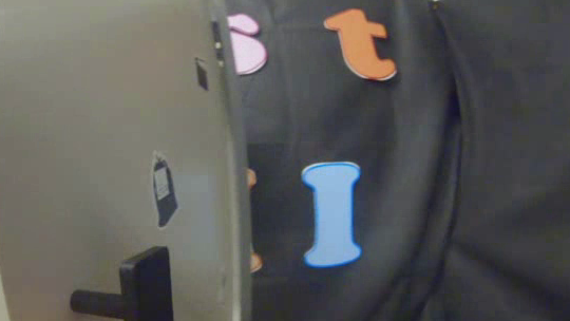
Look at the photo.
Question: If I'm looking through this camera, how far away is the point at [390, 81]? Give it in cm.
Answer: I'd say 103.7 centimeters.

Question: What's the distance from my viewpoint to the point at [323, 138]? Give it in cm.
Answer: Roughly 98.7 centimeters from the viewpoint.

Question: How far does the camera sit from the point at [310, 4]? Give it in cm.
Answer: 103.1 centimeters from the camera.

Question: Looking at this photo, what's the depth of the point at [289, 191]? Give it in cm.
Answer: It's 95.8 centimeters away.

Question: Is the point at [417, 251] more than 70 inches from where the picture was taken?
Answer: no

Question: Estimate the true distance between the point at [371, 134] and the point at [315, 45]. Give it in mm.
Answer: ~337 millimeters

